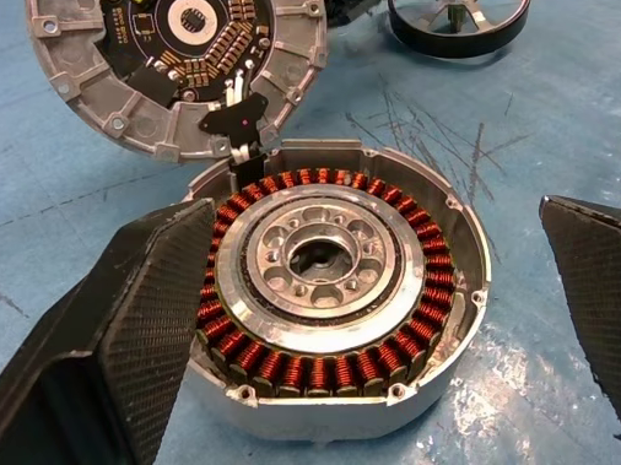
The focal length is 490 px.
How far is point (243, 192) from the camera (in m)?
0.161
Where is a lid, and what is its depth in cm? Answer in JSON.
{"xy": [178, 22], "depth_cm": 15.3}
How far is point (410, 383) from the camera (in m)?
0.126
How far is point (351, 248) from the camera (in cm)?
14.7
